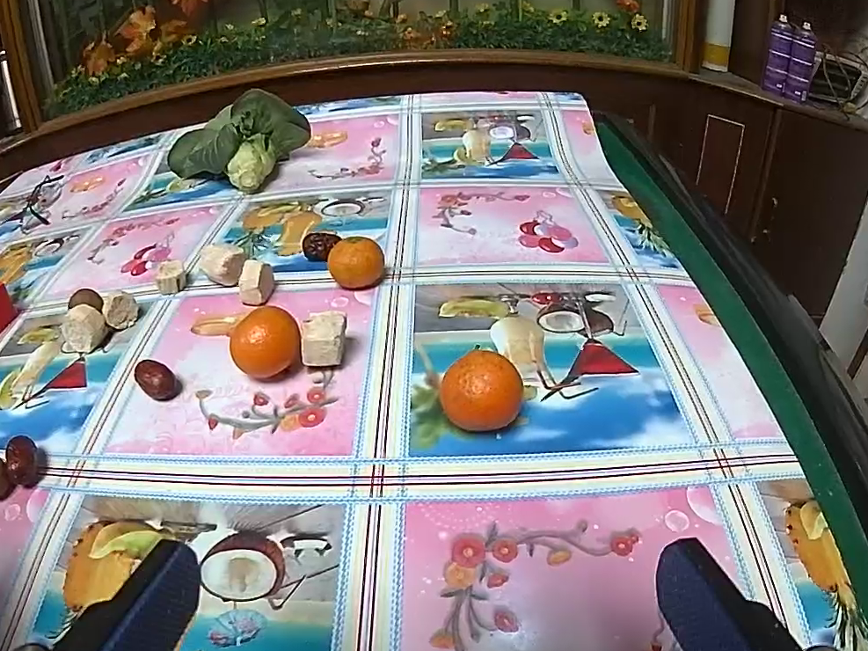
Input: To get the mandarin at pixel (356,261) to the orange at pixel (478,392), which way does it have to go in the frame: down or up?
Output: down
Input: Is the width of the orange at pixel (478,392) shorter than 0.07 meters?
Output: yes
